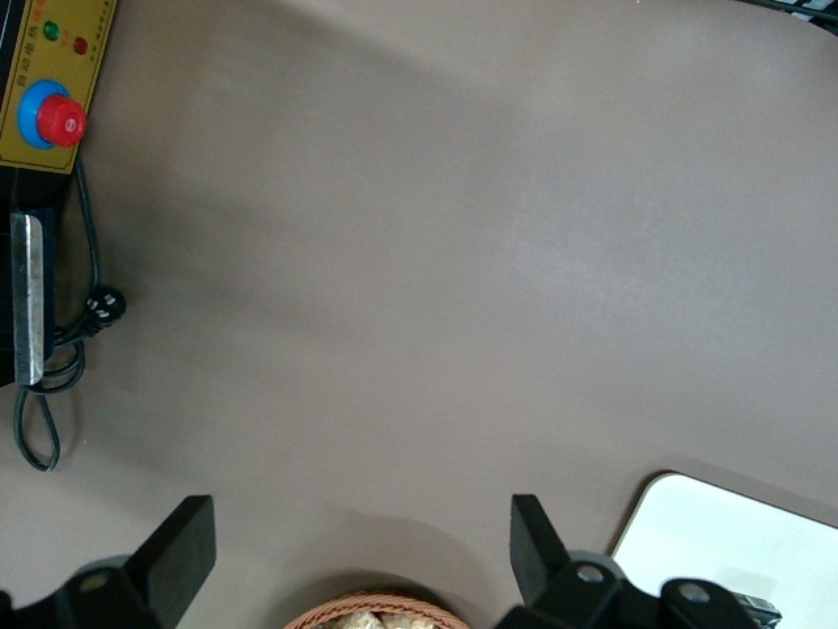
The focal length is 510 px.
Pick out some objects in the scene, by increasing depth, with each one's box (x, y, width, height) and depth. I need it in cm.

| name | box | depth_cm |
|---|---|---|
| yellow control box | [0, 0, 117, 173] | 42.4 |
| black power cable | [13, 157, 113, 315] | 49.6 |
| brown wicker basket | [284, 592, 185, 37] | 52.9 |

